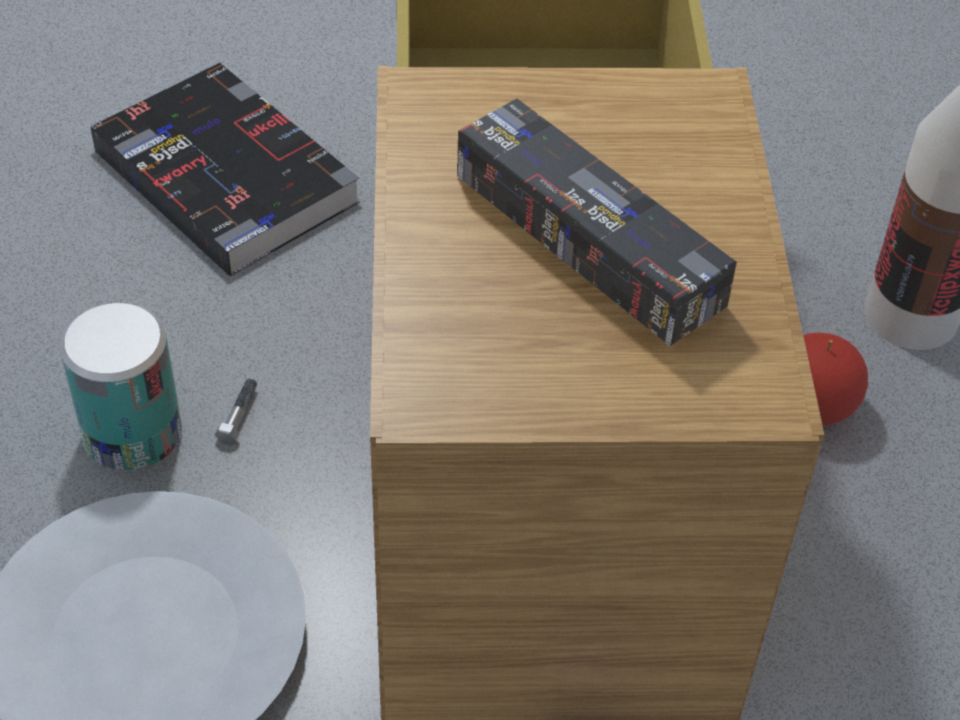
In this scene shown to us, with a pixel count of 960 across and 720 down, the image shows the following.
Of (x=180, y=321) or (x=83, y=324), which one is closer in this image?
(x=83, y=324)

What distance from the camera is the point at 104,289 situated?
1.330 m

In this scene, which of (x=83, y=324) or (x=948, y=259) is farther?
(x=948, y=259)

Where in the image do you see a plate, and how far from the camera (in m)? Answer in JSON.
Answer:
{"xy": [148, 614], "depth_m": 1.124}

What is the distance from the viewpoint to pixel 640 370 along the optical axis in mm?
873

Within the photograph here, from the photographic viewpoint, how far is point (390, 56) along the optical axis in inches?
60.55

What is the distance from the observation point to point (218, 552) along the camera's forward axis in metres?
1.153

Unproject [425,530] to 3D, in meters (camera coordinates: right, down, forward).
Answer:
(-0.030, 0.093, 0.895)

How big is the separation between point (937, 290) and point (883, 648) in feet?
0.966

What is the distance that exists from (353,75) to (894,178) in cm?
50.0

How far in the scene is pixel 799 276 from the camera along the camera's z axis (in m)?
1.361

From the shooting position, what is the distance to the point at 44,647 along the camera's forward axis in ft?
3.619

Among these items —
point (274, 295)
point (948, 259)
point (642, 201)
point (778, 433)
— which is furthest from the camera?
point (274, 295)

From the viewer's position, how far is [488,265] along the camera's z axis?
3.023ft

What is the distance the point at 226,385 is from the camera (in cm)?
126.7

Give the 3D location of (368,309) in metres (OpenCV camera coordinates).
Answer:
(-0.090, -0.041, 1.323)

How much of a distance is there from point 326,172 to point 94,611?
0.445 metres

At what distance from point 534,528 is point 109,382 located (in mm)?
376

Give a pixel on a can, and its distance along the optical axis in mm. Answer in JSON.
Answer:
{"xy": [122, 386], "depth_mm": 1134}
